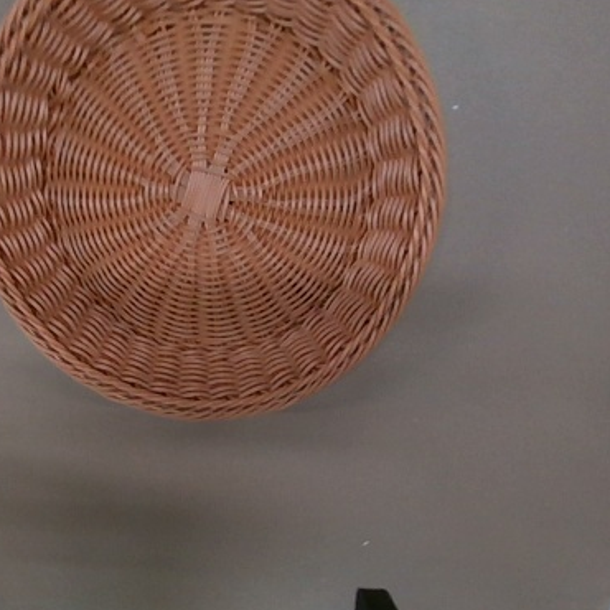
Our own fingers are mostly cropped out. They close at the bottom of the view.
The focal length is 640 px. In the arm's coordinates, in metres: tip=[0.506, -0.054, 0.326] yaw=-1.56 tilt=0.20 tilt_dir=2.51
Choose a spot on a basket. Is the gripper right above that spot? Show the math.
Basket: pixel (205, 170)
Going straight down, the gripper lands at: (251, 327)
Error right in the image ≈ -0.031 m
Error up in the image ≈ 0.105 m
Image right, in the arm's axes = (cos(yaw), sin(yaw)) = (cos(-1.56), sin(-1.56)) = (0.011, -1.000)
Image up, in the arm's axes = (-sin(yaw), cos(yaw)) = (1.000, 0.011)
Move = error right × image right + error up × image up = -0.031 × (0.011, -1.000) + 0.105 × (1.000, 0.011) = (0.105, 0.032) m
New position = tip + move = (0.506, -0.054) + (0.105, 0.032) = (0.611, -0.022) m
Distance to move = √(0.105² + 0.032²) = 0.110 m
Lined up (within 0.02 m)? 0.110 ≥ 0.02, so no
